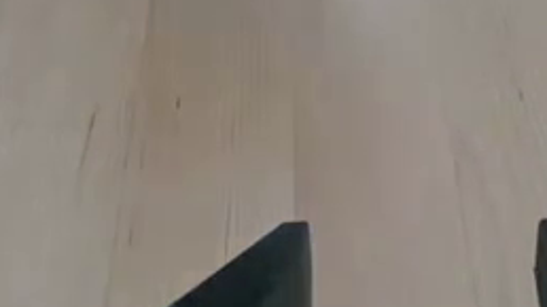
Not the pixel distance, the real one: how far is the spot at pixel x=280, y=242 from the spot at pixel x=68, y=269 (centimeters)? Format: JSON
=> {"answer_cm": 10.0}
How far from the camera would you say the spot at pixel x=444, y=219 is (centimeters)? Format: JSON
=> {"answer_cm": 18.7}
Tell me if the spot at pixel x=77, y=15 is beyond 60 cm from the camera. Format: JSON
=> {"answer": false}
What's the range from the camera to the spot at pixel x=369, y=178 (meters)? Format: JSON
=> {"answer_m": 0.194}
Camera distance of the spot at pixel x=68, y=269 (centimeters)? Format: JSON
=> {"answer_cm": 18.1}
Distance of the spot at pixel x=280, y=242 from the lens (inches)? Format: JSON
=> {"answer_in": 3.9}
